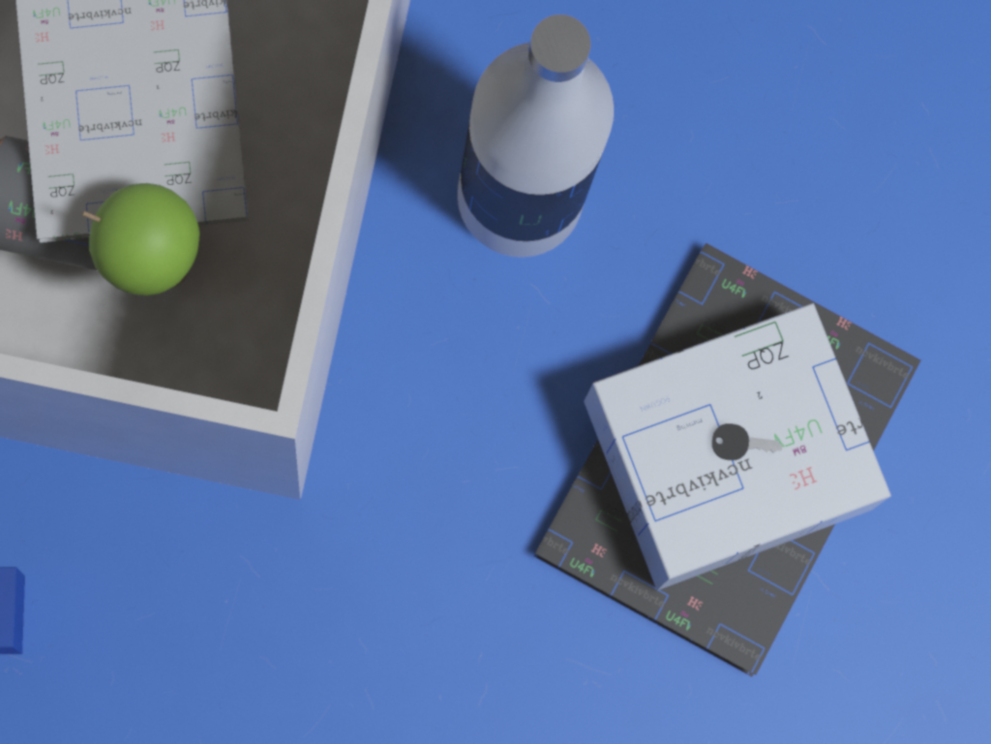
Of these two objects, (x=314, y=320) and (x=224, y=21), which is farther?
(x=224, y=21)

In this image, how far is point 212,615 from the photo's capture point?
5.204ft

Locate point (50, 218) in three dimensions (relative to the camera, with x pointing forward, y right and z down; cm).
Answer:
(154.6, -25.3, -8.7)

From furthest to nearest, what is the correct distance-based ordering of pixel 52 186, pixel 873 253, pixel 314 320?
1. pixel 873 253
2. pixel 52 186
3. pixel 314 320

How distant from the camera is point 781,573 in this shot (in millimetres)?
1594

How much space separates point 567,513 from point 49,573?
0.997ft

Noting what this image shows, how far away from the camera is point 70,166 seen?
5.088ft

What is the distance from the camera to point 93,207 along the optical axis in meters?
1.547

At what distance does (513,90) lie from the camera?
1.418 metres

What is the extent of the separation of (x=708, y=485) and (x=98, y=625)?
0.364 metres

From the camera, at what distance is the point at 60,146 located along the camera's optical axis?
1552mm

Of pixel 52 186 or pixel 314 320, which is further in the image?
pixel 52 186

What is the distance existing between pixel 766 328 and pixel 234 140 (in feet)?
1.060

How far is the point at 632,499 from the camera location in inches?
61.31

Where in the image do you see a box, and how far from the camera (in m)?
(755, 491), 1.541 m

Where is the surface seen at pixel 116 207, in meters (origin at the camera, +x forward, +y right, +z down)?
(1.496, -0.208, -0.090)

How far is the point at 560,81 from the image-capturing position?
1.362m

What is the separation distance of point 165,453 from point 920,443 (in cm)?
45.1

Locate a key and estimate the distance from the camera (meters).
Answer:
(738, 443), 1.543 meters
